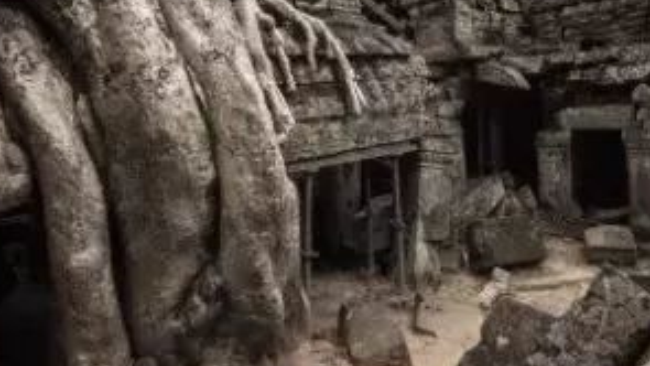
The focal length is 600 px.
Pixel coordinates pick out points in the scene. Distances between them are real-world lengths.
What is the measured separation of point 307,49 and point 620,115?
4.76 meters

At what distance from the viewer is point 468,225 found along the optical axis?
272 inches

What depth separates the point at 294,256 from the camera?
3.91 m

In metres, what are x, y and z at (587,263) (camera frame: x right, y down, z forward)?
(2.94, 0.88, 6.74)

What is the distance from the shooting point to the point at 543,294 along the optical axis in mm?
6000

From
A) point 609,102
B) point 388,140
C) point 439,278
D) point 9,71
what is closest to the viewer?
point 9,71

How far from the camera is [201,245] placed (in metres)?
3.54

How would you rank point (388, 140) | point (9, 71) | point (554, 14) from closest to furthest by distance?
point (9, 71), point (388, 140), point (554, 14)

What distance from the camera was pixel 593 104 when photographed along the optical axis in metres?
7.66

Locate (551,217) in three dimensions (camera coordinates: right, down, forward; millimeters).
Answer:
(3045, 436, 8016)

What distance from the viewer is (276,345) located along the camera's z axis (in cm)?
382

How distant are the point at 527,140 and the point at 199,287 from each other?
7615mm

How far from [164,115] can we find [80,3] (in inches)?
28.9

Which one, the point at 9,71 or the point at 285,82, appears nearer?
the point at 9,71

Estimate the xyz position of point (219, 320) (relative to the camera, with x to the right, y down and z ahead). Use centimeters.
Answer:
(-61, 79, 369)

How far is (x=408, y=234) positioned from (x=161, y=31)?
352cm

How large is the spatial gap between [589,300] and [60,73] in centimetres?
306

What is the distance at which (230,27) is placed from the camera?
156 inches

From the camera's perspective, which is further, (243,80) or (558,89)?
(558,89)

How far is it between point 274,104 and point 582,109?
5.32 m

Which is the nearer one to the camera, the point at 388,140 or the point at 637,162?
the point at 388,140

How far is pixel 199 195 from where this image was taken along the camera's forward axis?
11.3 ft

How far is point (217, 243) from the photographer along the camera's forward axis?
143 inches
